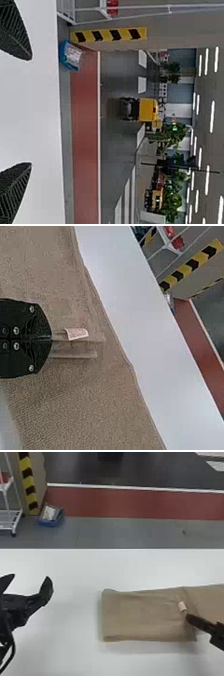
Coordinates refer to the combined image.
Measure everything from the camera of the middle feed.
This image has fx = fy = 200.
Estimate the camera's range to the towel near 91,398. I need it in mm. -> 265 millimetres.
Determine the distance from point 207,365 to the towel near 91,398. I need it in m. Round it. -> 2.57 metres.
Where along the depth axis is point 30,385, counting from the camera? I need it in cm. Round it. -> 23 centimetres.
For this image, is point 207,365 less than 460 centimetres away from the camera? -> Yep.
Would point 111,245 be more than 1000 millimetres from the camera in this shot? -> Nope.
